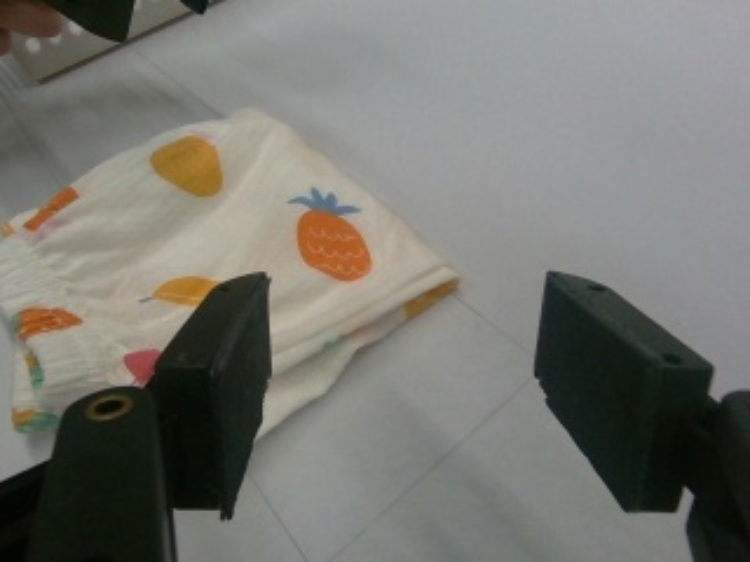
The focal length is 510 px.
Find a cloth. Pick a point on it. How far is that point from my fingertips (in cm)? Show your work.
Where the fingertips would meet: at (398, 309), depth ≈ 11.2 cm
Cloth: at (214, 235), depth ≈ 20.1 cm
Forward = object depth - fingertip depth = 20.1 - 11.2 = 8.9 cm
Right of the fingertips ≈ -6.5 cm
Down from the fingertips ≈ -2.4 cm
Straight-line distance = √(forward² + right² + down²) = √(8.9² + (-6.5)² + (-2.4)²) = 11.3 cm
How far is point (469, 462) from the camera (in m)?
0.148
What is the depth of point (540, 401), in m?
0.157
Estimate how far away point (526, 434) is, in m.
0.151
